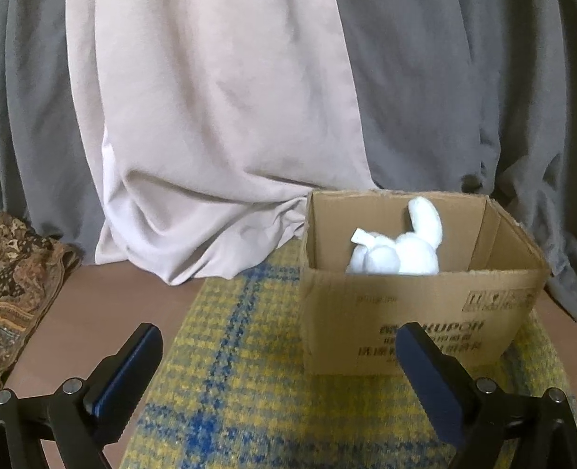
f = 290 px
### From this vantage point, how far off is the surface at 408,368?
approx. 9 centimeters

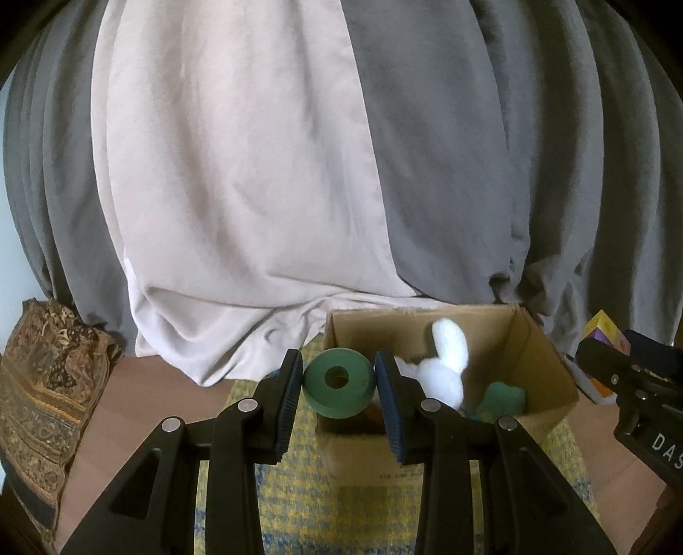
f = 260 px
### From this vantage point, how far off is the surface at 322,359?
approx. 12 centimeters

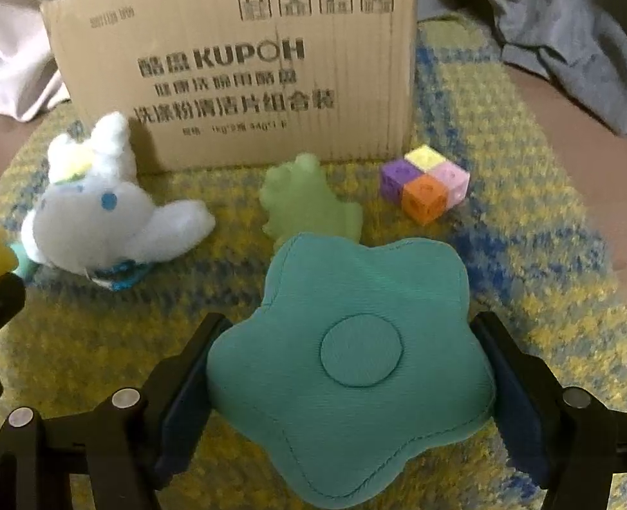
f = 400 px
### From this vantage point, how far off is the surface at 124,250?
approx. 21 centimeters

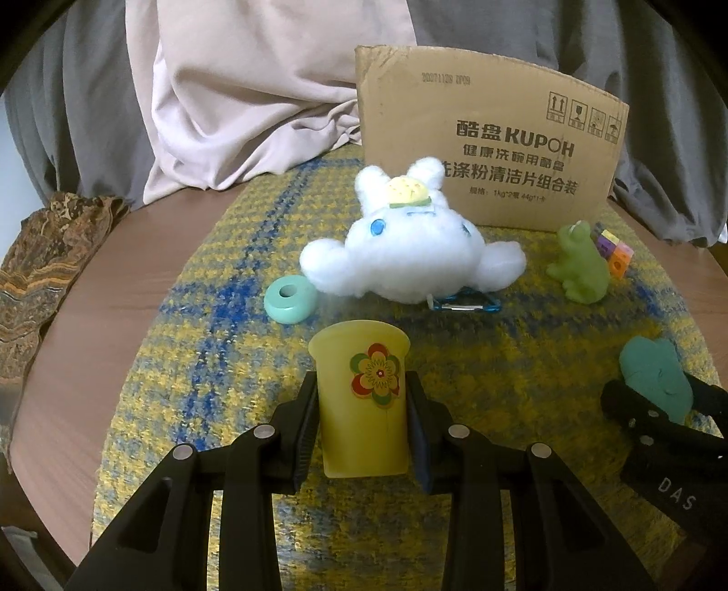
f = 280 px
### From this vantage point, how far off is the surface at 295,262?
approx. 21 centimeters

